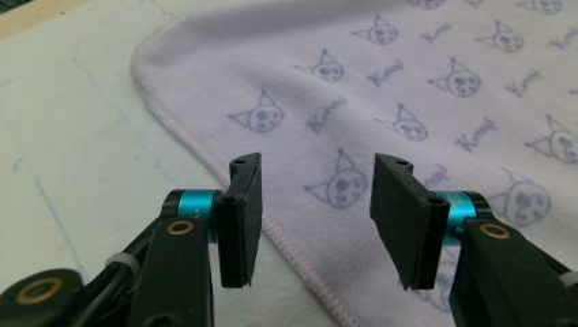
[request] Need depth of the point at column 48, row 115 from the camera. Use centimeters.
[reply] 17.3
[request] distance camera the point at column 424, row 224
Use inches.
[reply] 2.8
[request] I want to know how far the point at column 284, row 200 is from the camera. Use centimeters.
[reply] 14.2
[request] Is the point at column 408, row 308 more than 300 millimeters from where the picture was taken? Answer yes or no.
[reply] no
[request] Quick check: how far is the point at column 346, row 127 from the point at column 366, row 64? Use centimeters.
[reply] 5.1
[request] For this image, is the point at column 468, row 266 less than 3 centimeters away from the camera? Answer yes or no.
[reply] no
